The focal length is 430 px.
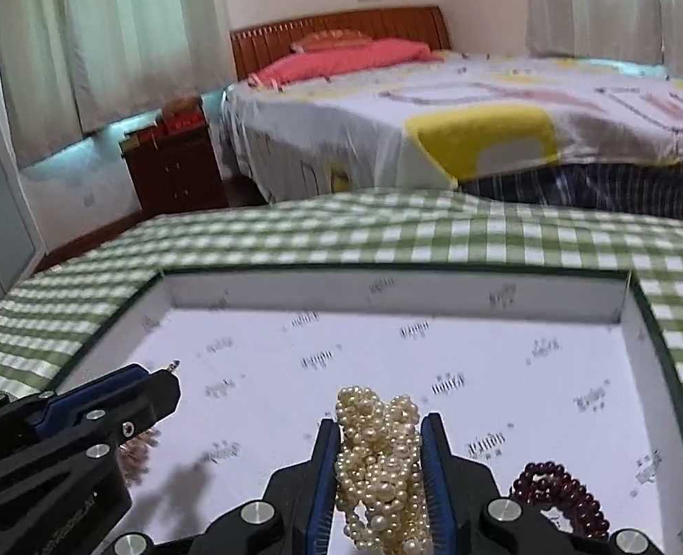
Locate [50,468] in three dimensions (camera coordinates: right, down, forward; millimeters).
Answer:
(-77, 46, 82)

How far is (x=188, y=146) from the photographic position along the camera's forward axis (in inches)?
78.27

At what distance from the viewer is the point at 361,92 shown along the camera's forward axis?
0.801 m

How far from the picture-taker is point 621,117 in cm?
59.1

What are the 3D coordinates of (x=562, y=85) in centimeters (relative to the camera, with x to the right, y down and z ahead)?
(47.3, -44.3, 78.0)

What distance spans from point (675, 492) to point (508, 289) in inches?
5.85

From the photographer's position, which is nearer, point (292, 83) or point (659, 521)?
point (659, 521)

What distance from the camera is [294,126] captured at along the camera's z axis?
0.895 m

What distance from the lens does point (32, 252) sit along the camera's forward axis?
2.091m

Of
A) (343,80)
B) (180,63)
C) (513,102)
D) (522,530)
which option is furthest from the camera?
(180,63)

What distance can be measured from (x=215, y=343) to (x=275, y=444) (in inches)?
4.14

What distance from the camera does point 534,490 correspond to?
0.136 m

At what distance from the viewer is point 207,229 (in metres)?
0.462

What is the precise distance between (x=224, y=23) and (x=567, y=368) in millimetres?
2472

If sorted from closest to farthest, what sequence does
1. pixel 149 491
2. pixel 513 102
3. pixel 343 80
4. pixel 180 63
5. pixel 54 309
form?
pixel 149 491 < pixel 54 309 < pixel 513 102 < pixel 343 80 < pixel 180 63

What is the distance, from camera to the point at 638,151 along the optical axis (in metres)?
0.573

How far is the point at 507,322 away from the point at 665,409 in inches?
4.41

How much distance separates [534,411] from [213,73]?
242.9 centimetres

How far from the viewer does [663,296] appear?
23.1 cm

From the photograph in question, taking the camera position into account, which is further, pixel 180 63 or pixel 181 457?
pixel 180 63

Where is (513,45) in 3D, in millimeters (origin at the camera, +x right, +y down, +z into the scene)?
(927, -1347, 1997)

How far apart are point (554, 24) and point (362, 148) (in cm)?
172.8

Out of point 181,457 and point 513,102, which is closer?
point 181,457
